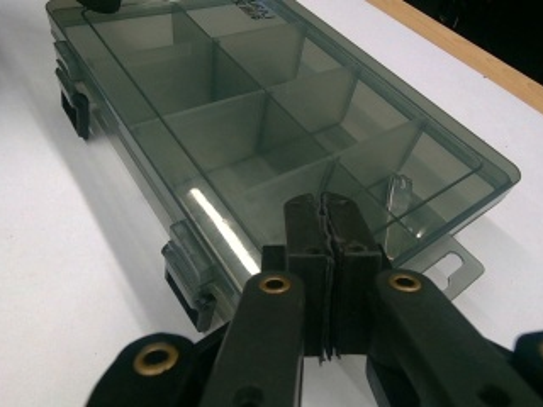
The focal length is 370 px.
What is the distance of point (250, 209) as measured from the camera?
0.369 ft

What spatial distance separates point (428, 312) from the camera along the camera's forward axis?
0.202 feet

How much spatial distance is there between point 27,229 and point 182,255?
3.17 inches

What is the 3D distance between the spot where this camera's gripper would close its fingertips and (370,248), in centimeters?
3.4

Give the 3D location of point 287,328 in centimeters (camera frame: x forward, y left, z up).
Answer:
(6.0, -0.3, -2.0)

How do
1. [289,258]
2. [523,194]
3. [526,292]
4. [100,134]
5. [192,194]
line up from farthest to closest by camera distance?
[523,194] > [100,134] > [526,292] > [192,194] > [289,258]

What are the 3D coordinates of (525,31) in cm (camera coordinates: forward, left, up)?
(137.6, -97.7, 66.3)

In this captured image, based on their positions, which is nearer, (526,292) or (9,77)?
(526,292)

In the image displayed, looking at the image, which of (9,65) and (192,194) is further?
(9,65)

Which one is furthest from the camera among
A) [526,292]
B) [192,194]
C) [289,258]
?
[526,292]

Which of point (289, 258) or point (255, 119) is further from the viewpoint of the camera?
point (255, 119)

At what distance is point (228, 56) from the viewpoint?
0.186m

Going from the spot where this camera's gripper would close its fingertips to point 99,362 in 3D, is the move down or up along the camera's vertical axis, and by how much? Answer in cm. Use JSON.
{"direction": "down", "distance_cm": 4.6}

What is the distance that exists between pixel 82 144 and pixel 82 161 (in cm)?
1.2

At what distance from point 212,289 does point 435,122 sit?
131mm

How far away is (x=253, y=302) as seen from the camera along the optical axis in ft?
0.219

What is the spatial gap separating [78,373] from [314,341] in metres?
0.090

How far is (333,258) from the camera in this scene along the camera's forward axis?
0.081 m

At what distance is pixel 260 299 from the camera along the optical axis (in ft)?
0.223

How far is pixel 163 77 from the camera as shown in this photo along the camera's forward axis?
190 mm

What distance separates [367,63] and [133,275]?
0.518 ft

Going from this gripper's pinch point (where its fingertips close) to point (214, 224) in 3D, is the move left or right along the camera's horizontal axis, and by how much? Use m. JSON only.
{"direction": "left", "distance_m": 0.030}

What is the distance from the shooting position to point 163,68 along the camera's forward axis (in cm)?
18.8

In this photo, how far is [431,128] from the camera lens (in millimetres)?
176

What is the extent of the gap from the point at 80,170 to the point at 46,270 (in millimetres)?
54

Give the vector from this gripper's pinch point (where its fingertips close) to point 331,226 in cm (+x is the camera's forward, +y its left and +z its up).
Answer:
(-2.2, -0.2, 0.3)

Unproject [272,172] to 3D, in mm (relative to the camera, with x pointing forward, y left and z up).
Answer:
(194, -1, 16)
